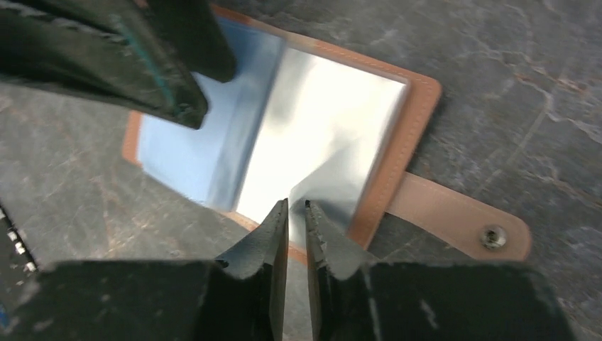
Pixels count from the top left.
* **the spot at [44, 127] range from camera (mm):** 217
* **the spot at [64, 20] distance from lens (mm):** 90
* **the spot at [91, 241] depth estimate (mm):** 214
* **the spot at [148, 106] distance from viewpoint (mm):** 111
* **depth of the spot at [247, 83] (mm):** 153
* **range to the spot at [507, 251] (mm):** 134
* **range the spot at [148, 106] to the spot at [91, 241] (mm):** 157
